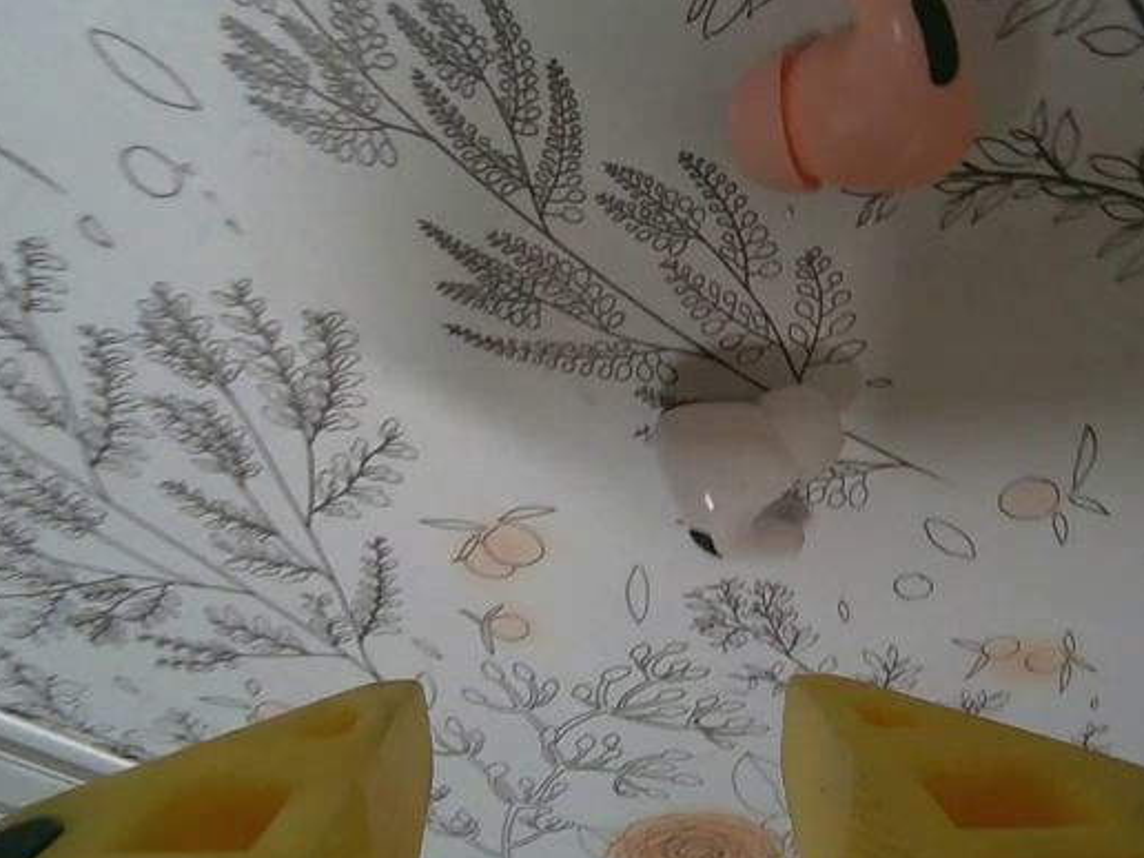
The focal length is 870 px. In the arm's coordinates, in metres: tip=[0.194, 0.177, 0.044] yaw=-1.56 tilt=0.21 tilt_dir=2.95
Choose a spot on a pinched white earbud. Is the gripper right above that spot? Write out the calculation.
Pinched white earbud: pixel (730, 455)
Where the gripper would land: (612, 491)
Offset right in the image ≈ 0.014 m
Offset up in the image ≈ 0.018 m
Image right, in the arm's axes = (cos(yaw), sin(yaw)) = (cos(-1.56), sin(-1.56)) = (0.011, -1.000)
Image up, in the arm's axes = (-sin(yaw), cos(yaw)) = (1.000, 0.011)
Move = offset right × image right + offset up × image up = 0.014 × (0.011, -1.000) + 0.018 × (1.000, 0.011) = (0.018, -0.014) m
Goal = tip + move = (0.194, 0.177) + (0.018, -0.014) = (0.212, 0.163) m
Length of the move = √(0.018² + (-0.014)²) = 0.023 m
Lined up (within 0.02 m)? 0.023 ≥ 0.02, so no
